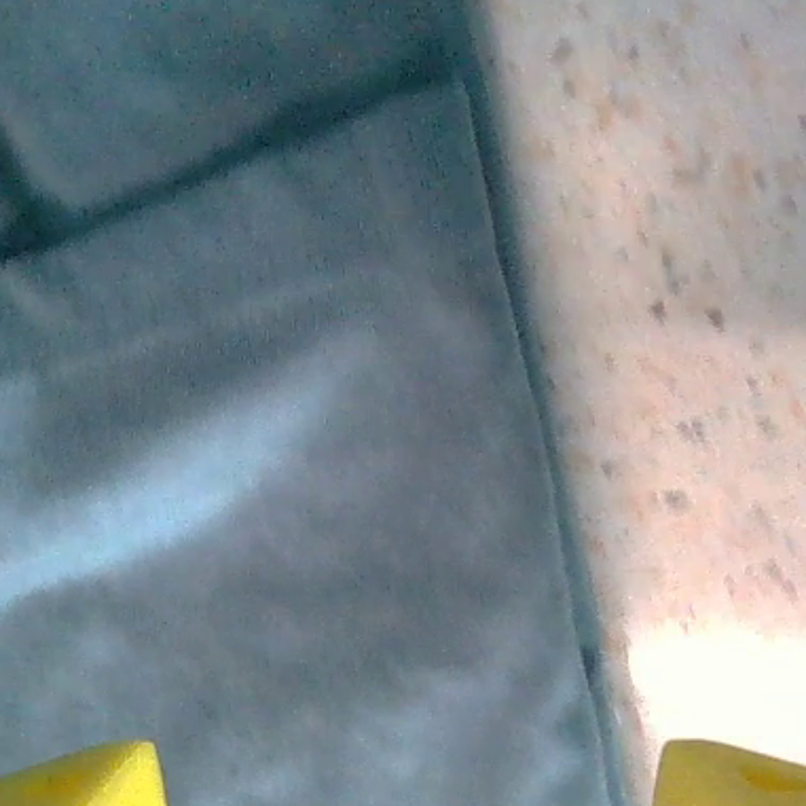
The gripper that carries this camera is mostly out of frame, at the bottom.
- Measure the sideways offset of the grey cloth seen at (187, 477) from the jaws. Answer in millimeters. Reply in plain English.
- Measured left/right from the fingertips, the grey cloth seen at (187, 477) sits 39 millimeters to the left.
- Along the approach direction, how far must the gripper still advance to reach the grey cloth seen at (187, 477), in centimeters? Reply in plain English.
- Projected onto the approach axis, the distance from the fingertips to the grey cloth seen at (187, 477) comes to 6.6 centimeters.
